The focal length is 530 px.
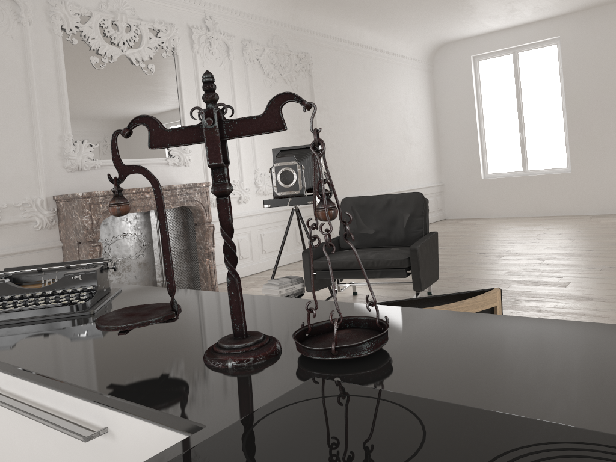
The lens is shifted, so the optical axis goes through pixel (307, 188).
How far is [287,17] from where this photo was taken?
7.79 meters

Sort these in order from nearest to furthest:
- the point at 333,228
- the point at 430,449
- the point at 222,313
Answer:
the point at 430,449 < the point at 222,313 < the point at 333,228

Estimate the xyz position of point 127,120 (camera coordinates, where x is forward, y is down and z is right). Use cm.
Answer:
(561, -72, -191)

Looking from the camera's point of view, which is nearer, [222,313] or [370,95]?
[222,313]

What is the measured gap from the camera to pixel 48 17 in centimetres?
501

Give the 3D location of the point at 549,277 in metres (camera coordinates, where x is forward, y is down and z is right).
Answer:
(5.16, 0.87, 2.34)

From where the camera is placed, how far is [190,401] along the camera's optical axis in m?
0.72

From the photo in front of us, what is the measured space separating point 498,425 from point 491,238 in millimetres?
8056

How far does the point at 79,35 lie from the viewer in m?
5.25

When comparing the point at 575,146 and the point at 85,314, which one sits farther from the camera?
the point at 575,146

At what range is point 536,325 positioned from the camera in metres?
0.91

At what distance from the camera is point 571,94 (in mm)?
10132

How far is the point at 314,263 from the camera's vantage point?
4.35 m

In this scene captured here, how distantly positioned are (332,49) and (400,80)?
2.35 metres

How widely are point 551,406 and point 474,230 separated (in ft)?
30.2

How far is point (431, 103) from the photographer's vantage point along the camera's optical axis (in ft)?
38.2

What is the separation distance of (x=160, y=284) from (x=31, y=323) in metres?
4.78

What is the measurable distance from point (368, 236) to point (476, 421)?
4.33m

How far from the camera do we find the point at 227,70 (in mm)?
6820

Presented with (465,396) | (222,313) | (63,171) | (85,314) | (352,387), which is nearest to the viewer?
(465,396)

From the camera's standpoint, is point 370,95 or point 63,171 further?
point 370,95

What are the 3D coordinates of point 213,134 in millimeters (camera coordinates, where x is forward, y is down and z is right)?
(883, -90, -156)

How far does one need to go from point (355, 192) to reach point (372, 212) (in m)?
4.07
